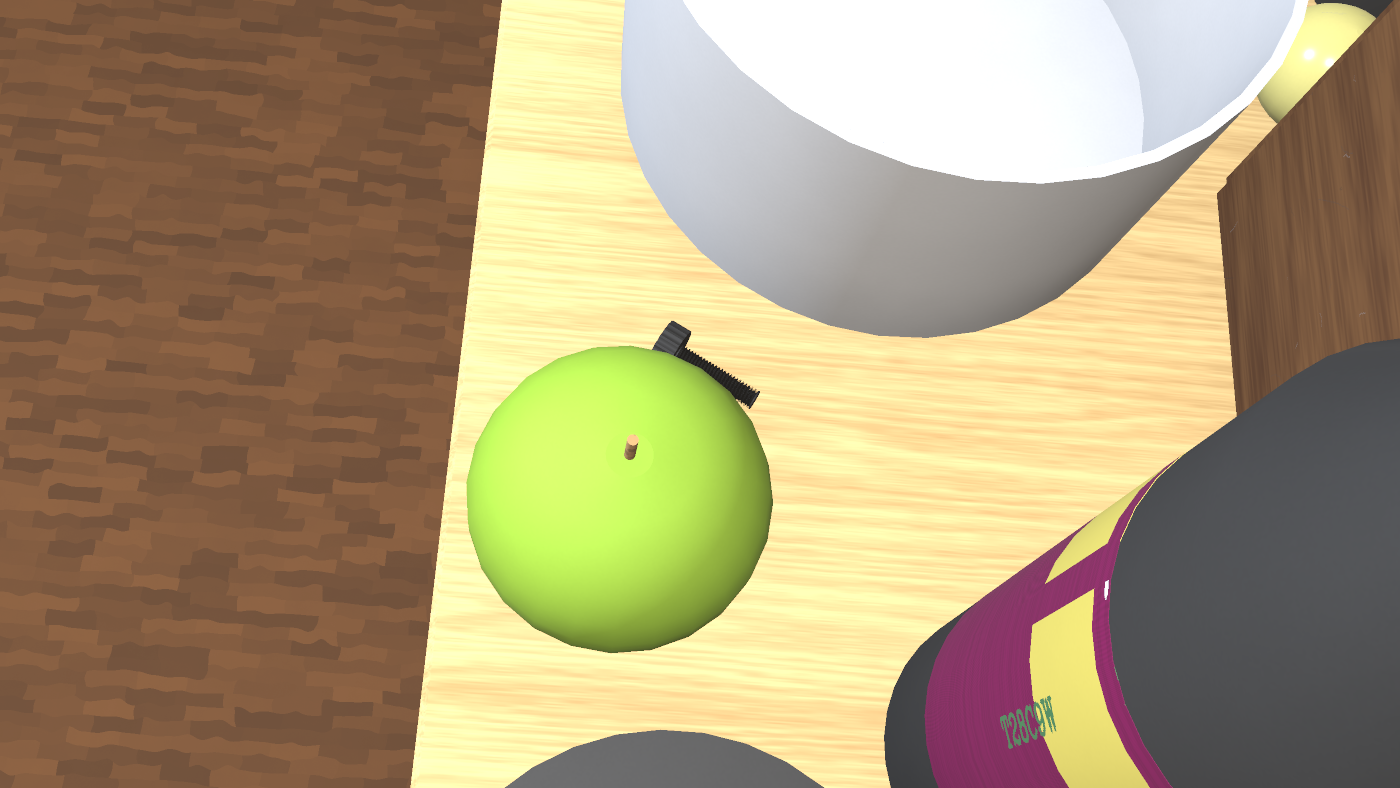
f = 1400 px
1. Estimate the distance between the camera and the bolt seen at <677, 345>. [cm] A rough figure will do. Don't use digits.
Thirty-eight centimetres.
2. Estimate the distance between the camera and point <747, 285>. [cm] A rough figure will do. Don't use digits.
Forty centimetres.
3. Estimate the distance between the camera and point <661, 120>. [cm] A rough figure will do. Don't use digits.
Thirty-seven centimetres.
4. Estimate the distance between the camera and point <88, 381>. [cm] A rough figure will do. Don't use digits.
One hundred five centimetres.
